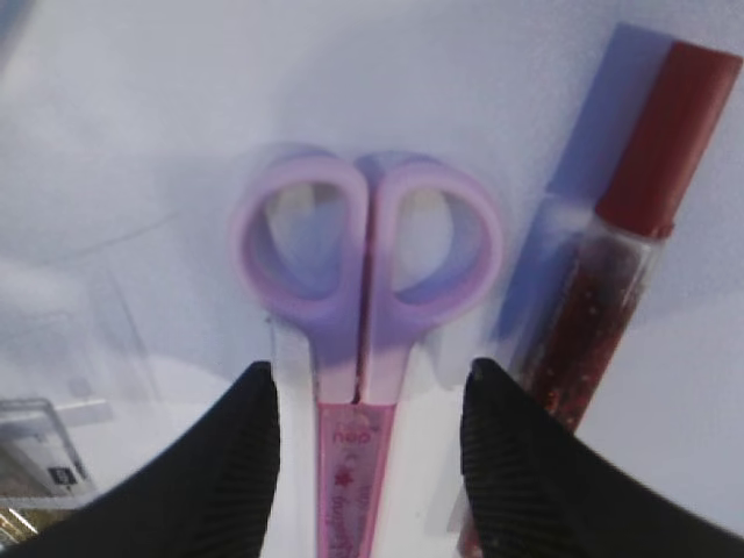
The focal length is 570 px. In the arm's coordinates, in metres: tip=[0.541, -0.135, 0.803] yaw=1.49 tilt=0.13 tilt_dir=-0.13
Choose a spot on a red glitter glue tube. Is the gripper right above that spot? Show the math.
Red glitter glue tube: pixel (634, 245)
Where the gripper would land: (368, 375)
Error right in the picture ≈ 0.048 m
Error up in the picture ≈ 0.033 m
Picture right, in the arm's axes = (cos(yaw), sin(yaw)) = (cos(1.49), sin(1.49)) = (0.081, 0.997)
Picture up, in the arm's axes = (-sin(yaw), cos(yaw)) = (-0.997, 0.081)
Move = error right × picture right + error up × picture up = 0.048 × (0.081, 0.997) + 0.033 × (-0.997, 0.081) = (-0.029, 0.051) m
Goal = tip + move = (0.541, -0.135) + (-0.029, 0.051) = (0.512, -0.084) m
Length of the move = √((-0.029)² + 0.051²) = 0.059 m
Lined up (within 0.02 m)? 0.059 ≥ 0.02, so no
